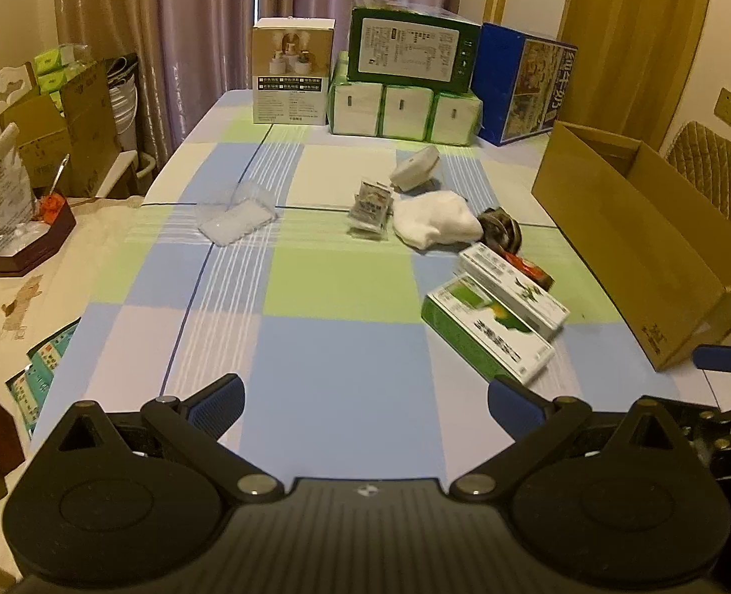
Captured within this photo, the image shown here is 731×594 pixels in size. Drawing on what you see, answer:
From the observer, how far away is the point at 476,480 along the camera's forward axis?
0.061 meters

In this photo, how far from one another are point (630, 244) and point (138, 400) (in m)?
0.512

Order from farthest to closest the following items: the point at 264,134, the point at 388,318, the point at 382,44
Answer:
1. the point at 264,134
2. the point at 382,44
3. the point at 388,318

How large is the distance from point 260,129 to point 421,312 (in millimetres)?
451

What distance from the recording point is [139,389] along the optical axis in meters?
0.261

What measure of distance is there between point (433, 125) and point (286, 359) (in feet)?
1.561

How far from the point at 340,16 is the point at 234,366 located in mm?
1482

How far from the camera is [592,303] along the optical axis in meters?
0.381

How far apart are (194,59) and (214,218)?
1355 mm

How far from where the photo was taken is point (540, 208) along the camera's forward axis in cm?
50.6

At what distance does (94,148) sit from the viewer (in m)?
0.926

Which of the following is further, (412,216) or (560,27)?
(560,27)

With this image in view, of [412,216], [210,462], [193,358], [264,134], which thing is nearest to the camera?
[210,462]

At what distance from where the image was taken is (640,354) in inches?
13.10

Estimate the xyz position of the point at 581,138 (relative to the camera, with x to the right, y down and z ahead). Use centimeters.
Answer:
(32.2, -23.4, 45.2)

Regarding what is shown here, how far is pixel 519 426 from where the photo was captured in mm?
109

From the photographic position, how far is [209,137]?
0.553 meters

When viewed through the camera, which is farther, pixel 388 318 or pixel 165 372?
pixel 388 318

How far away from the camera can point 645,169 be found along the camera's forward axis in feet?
1.564

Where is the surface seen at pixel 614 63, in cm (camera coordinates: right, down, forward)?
(63.4, -58.9, 65.0)

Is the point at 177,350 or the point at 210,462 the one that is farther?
the point at 177,350

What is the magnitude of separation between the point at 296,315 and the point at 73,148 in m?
1.020

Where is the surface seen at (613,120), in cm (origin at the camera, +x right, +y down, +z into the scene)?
(68.5, -48.1, 77.9)
